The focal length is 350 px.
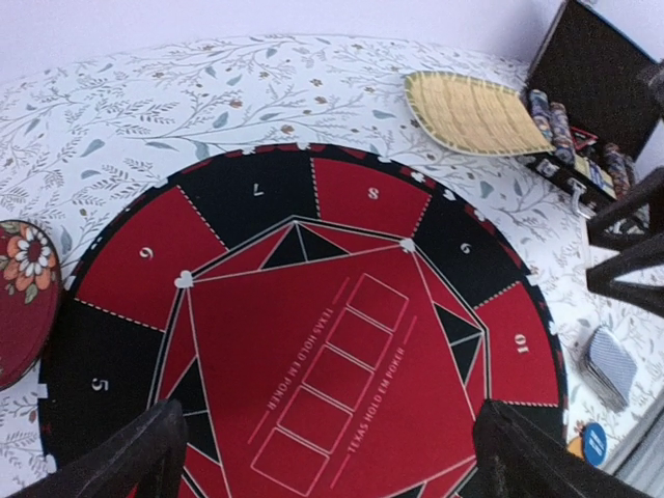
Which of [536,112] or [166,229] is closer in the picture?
[166,229]

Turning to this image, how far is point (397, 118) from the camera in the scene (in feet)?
1.42

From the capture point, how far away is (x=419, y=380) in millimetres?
268

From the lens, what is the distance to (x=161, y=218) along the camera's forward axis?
291mm

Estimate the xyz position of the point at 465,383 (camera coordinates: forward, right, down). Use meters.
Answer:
(0.273, 0.116, 0.119)

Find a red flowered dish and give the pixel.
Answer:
[16,301]

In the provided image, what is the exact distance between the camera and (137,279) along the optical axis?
260mm

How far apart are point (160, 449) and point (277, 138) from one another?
0.34 m

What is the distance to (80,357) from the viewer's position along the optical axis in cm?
21.7

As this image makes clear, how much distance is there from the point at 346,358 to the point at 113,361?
0.592ft

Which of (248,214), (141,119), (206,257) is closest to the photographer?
(206,257)

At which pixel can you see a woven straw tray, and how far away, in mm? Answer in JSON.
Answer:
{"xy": [472, 115], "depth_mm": 453}

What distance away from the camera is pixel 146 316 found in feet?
0.81

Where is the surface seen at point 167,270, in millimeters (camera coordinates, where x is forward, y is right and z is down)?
(270, -133, 21)

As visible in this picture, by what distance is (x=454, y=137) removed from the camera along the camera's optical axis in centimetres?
42.2

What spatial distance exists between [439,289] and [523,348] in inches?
4.22

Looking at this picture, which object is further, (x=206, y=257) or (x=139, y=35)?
(x=139, y=35)

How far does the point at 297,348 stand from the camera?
0.859ft

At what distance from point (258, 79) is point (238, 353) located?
0.34 meters
